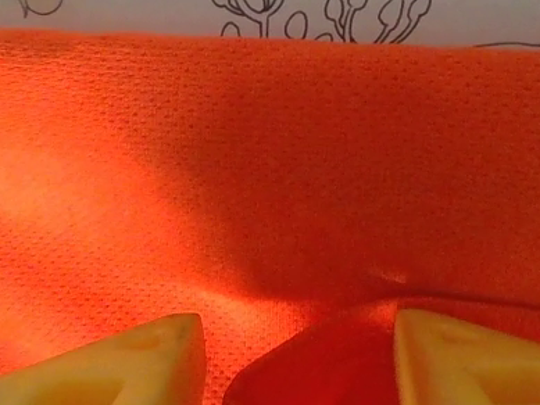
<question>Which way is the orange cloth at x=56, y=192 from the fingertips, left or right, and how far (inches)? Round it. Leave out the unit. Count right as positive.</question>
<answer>-2</answer>
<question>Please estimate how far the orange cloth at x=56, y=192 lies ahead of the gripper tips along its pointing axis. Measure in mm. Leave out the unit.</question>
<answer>16</answer>
